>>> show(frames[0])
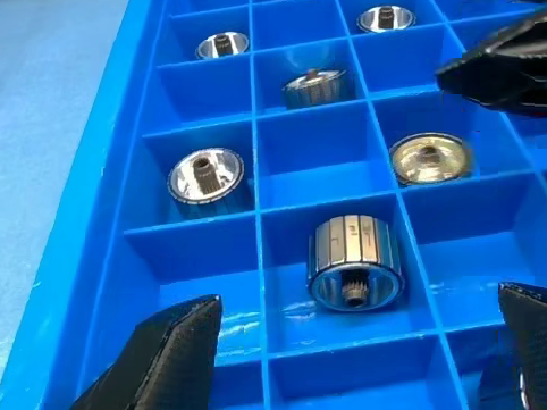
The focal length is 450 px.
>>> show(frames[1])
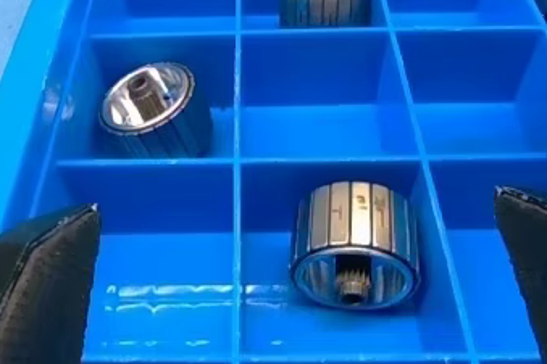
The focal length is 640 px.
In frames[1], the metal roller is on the right.
